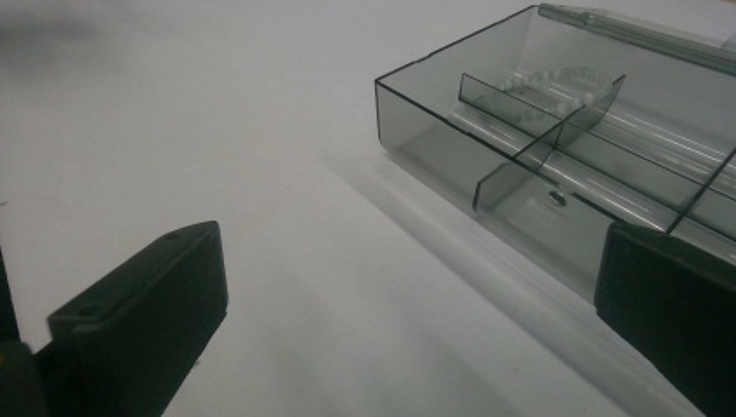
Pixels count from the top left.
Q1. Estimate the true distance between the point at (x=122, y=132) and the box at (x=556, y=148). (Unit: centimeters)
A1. 24.2

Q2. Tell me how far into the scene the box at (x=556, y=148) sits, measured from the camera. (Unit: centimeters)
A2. 18.4

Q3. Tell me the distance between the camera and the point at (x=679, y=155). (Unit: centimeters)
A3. 19.0

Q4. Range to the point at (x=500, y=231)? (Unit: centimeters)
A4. 15.8

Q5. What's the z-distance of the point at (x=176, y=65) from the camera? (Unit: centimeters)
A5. 27.7

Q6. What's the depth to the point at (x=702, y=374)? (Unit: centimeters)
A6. 6.5

